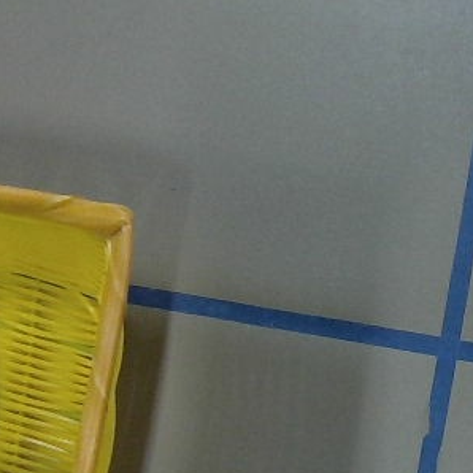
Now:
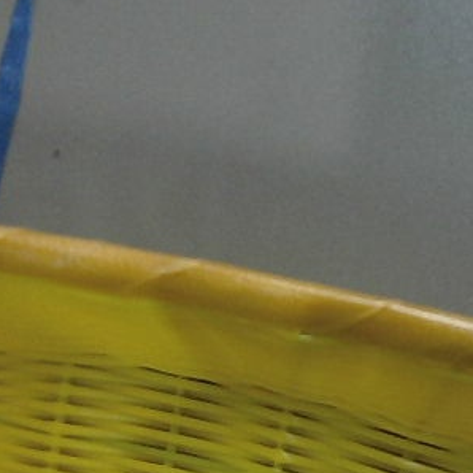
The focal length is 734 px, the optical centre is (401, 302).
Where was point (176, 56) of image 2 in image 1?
out of view
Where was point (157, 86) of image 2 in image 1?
out of view
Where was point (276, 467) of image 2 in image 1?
out of view
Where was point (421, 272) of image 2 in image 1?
out of view
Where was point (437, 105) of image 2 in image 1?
out of view
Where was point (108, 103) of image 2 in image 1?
out of view
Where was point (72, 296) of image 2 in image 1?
out of view
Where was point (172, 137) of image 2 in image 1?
out of view
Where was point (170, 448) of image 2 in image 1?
out of view
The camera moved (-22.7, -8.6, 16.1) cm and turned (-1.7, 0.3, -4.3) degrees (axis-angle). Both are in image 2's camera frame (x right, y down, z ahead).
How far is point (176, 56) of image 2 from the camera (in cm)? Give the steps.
Same point in image 1: out of view, so can't triangulate
Depth ≈ 23.4 cm
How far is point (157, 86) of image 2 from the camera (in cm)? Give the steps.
Same point in image 1: out of view, so can't triangulate
Depth ≈ 23.5 cm
